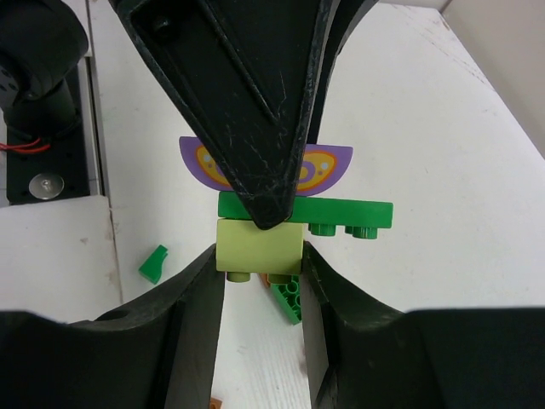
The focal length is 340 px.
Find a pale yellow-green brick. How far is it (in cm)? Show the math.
Location: (247, 249)
Opposite edges: (216, 244), (302, 249)
Apparent span = √((302 − 216)² + (249 − 244)²) = 86 px
Physical span ≈ 3.2 cm
Depth = focal length × physical span ÷ apparent span = 340 × 3.2 ÷ 86 = 12.7 cm
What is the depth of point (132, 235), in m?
0.338
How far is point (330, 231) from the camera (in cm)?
12.7
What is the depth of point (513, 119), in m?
0.619
